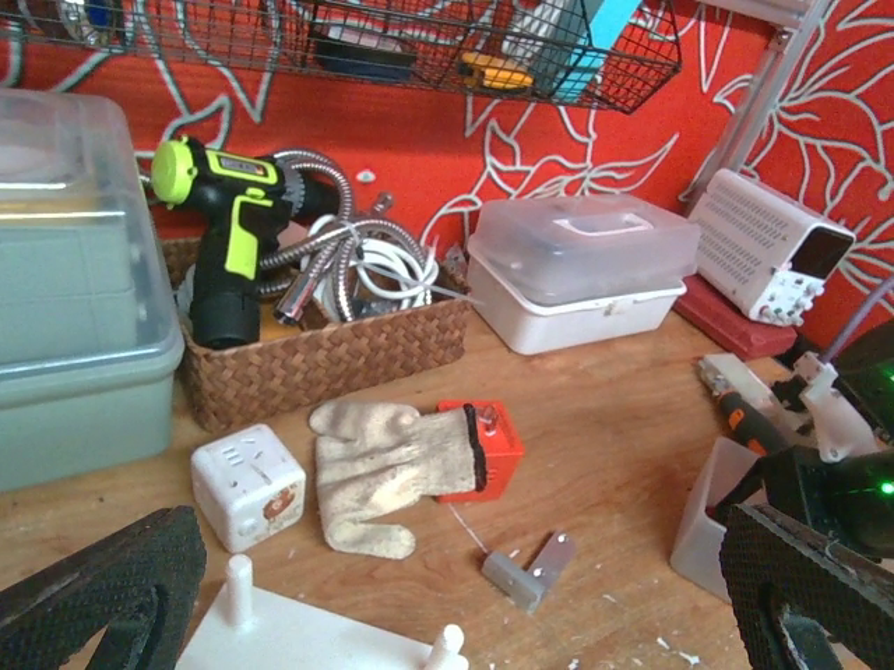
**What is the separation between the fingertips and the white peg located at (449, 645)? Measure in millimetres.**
222 millimetres.

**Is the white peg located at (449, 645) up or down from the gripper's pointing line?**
Down.

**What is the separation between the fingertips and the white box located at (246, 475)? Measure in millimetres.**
296 millimetres.

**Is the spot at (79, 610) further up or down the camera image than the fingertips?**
Down.

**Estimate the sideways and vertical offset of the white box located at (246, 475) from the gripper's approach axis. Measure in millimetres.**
Left 140 millimetres; down 159 millimetres.

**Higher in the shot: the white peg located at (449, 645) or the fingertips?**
The fingertips.

